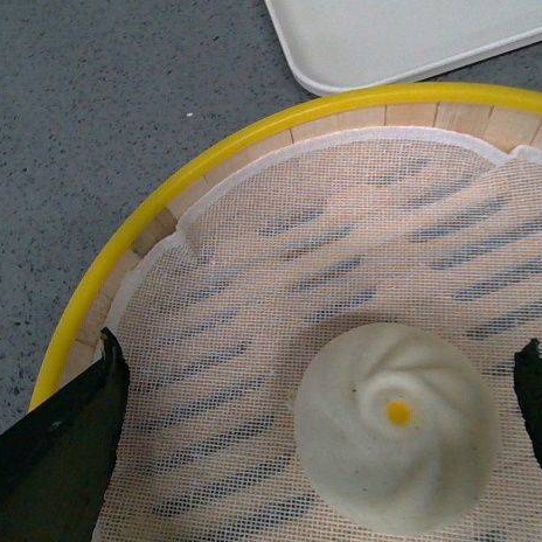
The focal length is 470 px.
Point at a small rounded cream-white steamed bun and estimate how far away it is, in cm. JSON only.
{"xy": [397, 428], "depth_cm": 11.5}
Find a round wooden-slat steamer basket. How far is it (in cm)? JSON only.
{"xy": [509, 118], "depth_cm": 15.5}
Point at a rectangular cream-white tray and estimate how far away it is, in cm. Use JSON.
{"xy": [351, 34], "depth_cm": 25.8}
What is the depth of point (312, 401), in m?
0.132
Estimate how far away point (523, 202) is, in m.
0.170
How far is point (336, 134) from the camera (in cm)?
17.2
